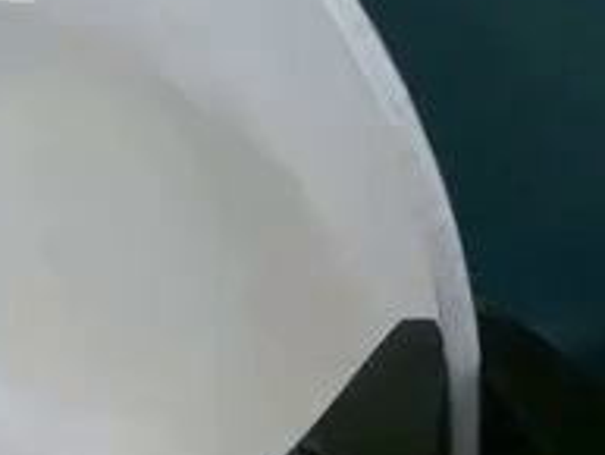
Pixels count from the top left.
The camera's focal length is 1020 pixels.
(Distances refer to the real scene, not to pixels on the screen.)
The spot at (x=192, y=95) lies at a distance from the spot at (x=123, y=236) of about 25 millimetres.
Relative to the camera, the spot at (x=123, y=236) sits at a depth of 152 millimetres.
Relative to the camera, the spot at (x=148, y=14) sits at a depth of 135 millimetres.
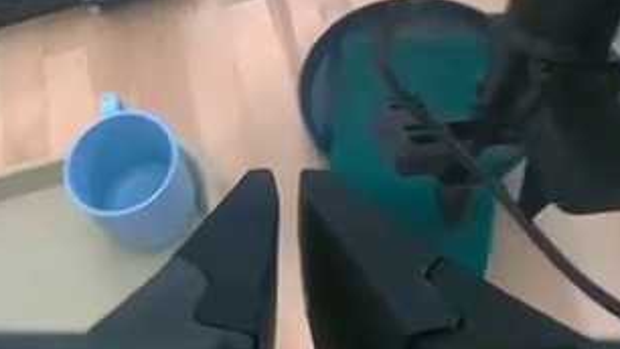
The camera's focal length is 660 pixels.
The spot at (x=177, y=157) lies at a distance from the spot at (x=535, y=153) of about 242 millimetres.
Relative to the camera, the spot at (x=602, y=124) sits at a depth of 363 millimetres.
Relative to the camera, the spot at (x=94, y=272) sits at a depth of 537 millimetres.
